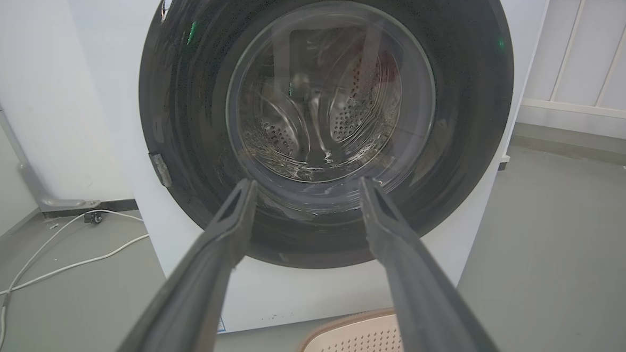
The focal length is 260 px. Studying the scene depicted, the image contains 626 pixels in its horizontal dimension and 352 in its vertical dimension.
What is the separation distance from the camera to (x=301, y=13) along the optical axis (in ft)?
1.013

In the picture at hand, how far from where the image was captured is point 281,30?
1.053 ft

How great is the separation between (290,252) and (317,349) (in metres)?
0.184

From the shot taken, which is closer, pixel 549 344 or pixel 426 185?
pixel 426 185

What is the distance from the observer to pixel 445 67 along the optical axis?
1.107 ft

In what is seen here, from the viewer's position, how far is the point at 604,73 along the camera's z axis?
1202mm

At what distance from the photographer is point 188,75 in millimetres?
298

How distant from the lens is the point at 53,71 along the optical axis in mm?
781

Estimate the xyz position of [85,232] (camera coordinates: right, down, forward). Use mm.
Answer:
(-829, 206, 936)

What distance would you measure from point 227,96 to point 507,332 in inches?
29.51

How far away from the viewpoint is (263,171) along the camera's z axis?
0.423 metres

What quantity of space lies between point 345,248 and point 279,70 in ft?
0.981

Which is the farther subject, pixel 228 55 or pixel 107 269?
pixel 107 269

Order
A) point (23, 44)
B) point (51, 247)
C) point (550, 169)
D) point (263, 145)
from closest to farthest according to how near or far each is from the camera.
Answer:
1. point (263, 145)
2. point (23, 44)
3. point (51, 247)
4. point (550, 169)

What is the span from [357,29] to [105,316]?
0.855 m

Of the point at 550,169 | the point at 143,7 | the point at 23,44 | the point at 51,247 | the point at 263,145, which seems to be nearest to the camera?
the point at 143,7

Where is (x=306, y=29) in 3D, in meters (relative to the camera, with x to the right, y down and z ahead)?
(-0.009, -0.187, 0.328)

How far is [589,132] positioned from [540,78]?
0.389 m

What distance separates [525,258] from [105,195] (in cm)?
146.2

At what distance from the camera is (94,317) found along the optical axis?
0.644m

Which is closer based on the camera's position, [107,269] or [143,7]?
[143,7]

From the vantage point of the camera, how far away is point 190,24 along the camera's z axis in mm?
270

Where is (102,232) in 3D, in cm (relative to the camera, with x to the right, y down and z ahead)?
(-76.3, 20.4, 93.4)
